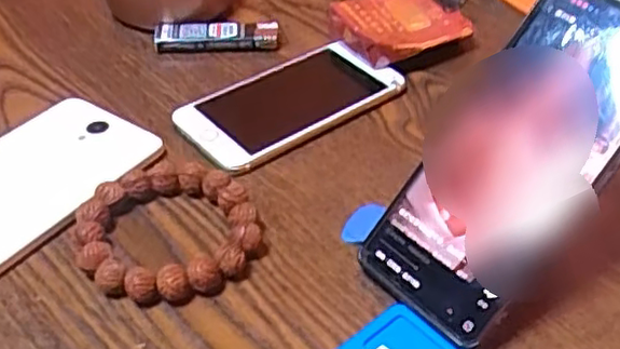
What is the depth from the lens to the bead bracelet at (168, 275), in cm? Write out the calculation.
Opposite edges: (71, 234), (264, 234)
Actual span across the line of sight: about 9.4 cm
Span in pixels = 264 - 71 = 193 px
Focal length: about 700 px
Depth = focal length * actual span / span in pixels = 700 * 9.4 / 193 = 34.1 cm
